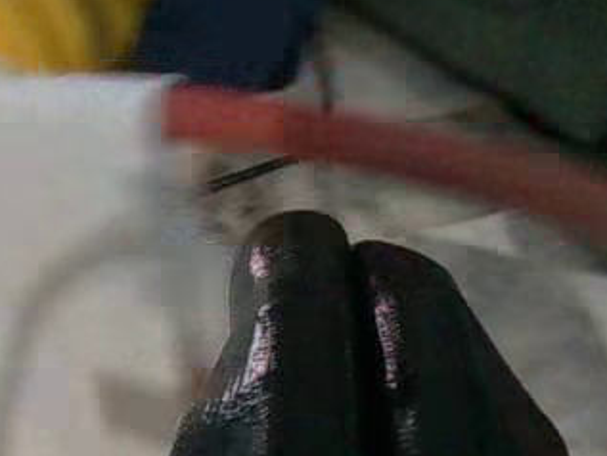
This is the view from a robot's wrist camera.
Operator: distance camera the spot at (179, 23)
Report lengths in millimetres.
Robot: It's about 511 millimetres away.
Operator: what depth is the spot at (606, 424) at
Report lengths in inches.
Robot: Somewhere near 36.7 inches.
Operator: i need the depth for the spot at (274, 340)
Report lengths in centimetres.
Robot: 6.9 centimetres, roughly.
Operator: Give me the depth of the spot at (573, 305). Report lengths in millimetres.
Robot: Approximately 1074 millimetres.
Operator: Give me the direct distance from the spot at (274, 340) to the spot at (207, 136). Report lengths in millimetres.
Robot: Around 71 millimetres, point to point.
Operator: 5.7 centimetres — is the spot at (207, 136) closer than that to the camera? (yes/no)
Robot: no
